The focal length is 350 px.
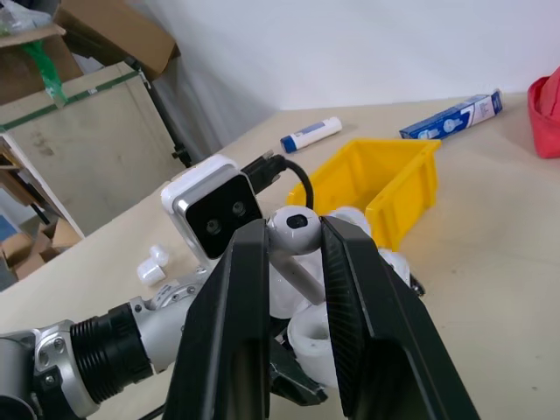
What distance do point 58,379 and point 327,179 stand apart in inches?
12.84

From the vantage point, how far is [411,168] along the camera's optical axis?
35.6 cm

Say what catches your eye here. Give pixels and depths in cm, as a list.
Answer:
- tiny glossy white earbud (293, 229): 9.8 cm

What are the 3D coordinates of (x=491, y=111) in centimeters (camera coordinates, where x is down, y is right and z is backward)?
(-15.1, 34.0, -53.8)

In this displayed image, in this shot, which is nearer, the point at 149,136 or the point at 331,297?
the point at 331,297

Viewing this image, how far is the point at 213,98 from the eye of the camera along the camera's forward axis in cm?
116.9

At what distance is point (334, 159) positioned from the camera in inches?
17.06

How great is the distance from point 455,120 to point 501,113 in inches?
3.01

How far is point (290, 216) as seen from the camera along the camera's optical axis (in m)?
0.101

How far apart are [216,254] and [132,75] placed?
1087mm

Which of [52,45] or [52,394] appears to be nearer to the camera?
[52,394]

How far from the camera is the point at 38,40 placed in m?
0.908

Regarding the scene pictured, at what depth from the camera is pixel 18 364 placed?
210 millimetres

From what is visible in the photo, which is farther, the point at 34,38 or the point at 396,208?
the point at 34,38

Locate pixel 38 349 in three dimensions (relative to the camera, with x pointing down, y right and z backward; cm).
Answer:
(9.0, -14.9, -21.7)

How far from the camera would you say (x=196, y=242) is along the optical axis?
187 millimetres

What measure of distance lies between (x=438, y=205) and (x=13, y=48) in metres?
1.088

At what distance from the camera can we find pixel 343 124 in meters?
0.736
